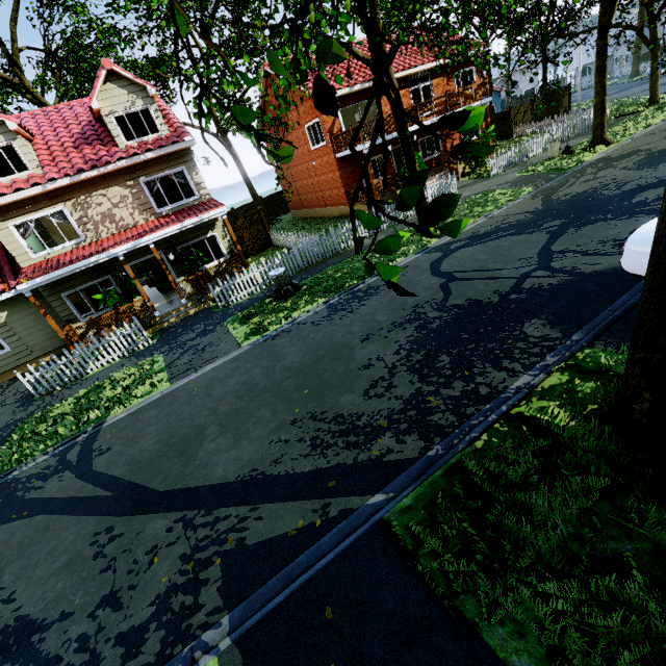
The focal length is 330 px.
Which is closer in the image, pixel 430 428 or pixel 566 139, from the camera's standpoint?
pixel 430 428

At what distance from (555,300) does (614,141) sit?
17276 millimetres

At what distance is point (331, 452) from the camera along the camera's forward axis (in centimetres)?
554

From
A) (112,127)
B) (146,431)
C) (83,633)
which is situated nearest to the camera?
(83,633)

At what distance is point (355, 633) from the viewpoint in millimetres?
3352

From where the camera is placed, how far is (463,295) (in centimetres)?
866

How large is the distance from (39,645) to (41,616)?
0.45 metres

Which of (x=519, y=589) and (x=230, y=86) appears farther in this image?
(x=230, y=86)

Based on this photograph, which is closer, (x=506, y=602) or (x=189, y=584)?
(x=506, y=602)

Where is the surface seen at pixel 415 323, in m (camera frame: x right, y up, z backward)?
(2.04, 0.24, -8.21)

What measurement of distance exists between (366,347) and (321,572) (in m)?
4.82

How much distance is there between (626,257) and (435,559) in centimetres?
671

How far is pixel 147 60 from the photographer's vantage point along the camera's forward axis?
906 inches

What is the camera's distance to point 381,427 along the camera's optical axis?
5660 millimetres

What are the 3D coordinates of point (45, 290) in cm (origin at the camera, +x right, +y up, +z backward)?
(-1185, 174, -1372)

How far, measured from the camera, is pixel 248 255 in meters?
20.8

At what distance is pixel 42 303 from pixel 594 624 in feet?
63.2

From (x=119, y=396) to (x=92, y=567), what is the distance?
579 centimetres

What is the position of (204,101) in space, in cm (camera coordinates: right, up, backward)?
(-189, 340, -489)

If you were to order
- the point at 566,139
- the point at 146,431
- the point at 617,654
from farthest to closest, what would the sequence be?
the point at 566,139 > the point at 146,431 > the point at 617,654

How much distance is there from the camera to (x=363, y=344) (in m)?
8.10

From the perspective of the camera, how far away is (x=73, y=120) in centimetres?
1457

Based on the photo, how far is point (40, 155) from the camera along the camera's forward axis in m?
13.1
